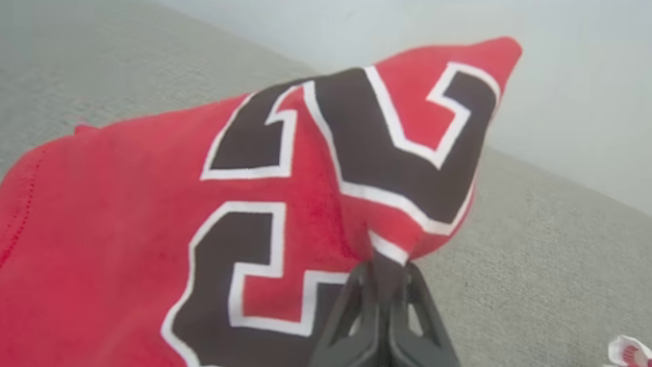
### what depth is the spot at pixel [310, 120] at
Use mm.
111mm

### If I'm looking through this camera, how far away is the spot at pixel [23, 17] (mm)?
359mm

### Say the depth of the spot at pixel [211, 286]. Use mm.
119mm

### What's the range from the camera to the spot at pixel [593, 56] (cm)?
45cm

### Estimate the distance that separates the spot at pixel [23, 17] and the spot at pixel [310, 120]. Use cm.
33cm

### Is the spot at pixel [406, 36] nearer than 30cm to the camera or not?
nope

